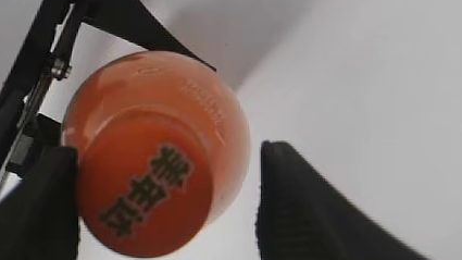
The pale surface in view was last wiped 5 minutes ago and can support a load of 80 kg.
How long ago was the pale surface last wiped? 5 minutes ago
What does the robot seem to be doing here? It seems to be reaching to grasp a bottle from above.
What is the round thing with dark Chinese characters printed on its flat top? A bottle cap
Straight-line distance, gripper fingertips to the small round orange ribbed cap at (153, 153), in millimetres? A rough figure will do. 16
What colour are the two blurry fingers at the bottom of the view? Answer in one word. Black
